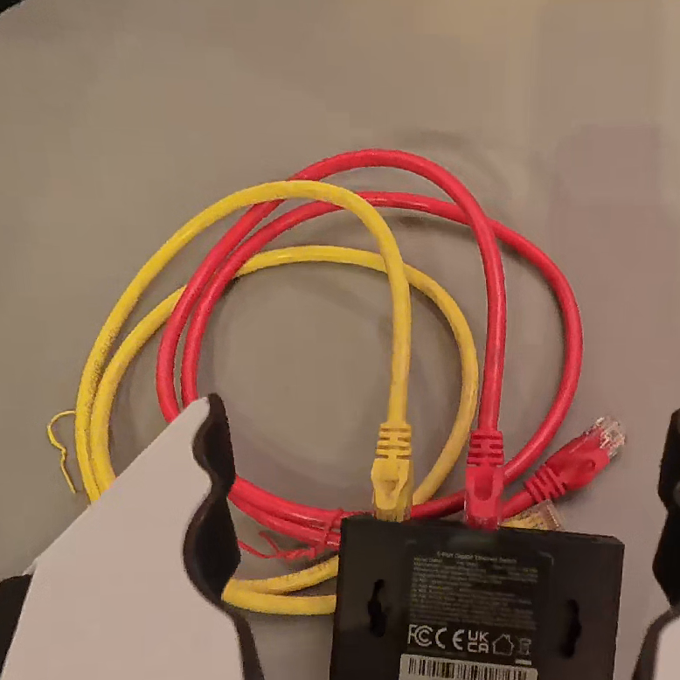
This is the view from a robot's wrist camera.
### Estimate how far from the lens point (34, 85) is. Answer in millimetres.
387 millimetres

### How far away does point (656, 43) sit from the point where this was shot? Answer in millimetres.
322 millimetres

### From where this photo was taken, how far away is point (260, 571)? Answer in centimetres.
24.4 centimetres

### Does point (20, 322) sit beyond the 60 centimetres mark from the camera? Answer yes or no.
no

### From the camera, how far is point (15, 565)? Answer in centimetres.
26.5 centimetres

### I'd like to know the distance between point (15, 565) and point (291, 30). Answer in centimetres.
26.6 centimetres

